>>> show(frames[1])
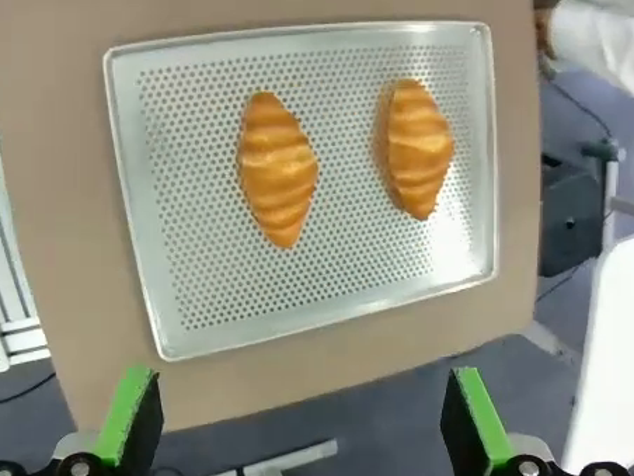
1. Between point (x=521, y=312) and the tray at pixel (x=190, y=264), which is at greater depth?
Point (x=521, y=312)
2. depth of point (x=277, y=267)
520 millimetres
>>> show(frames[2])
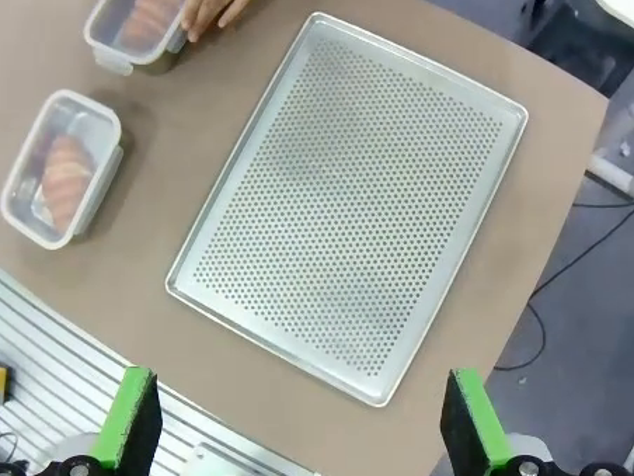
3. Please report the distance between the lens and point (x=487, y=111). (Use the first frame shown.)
554 millimetres
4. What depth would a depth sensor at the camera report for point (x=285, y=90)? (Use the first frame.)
477 millimetres
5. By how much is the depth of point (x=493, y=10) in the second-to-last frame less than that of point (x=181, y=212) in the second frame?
101 millimetres
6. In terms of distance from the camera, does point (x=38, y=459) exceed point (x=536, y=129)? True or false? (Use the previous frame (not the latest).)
True
